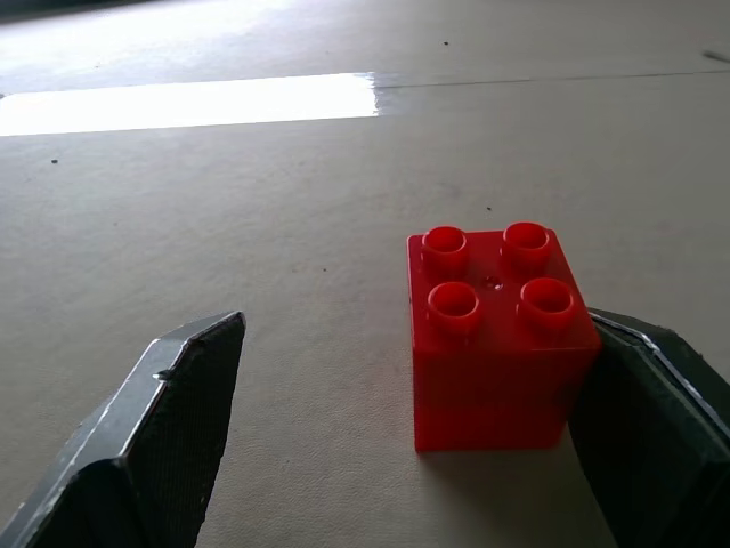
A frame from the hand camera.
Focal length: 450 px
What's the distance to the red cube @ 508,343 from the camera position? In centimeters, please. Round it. 7
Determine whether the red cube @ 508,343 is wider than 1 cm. yes
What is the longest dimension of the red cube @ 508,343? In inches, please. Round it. 2
